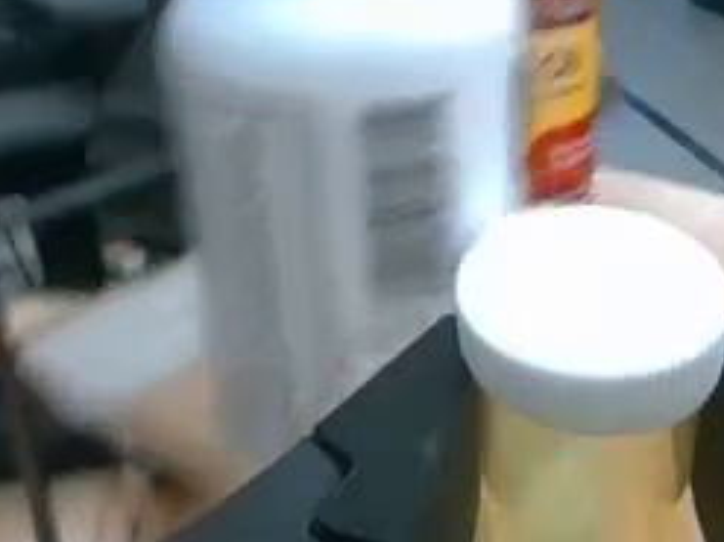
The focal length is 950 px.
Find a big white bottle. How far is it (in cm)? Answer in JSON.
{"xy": [341, 45], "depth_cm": 15.1}
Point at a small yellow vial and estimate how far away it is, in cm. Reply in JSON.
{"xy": [596, 297], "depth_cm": 8.9}
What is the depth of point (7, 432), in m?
0.411
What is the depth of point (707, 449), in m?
0.093
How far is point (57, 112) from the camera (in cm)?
69.9
